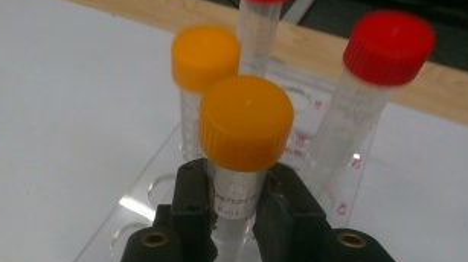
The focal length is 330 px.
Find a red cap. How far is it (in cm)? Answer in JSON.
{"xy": [391, 44], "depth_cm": 8.8}
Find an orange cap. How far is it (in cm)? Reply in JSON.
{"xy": [247, 107], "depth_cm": 5.9}
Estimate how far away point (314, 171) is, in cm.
13.2
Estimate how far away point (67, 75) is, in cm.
27.1
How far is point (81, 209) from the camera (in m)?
0.201
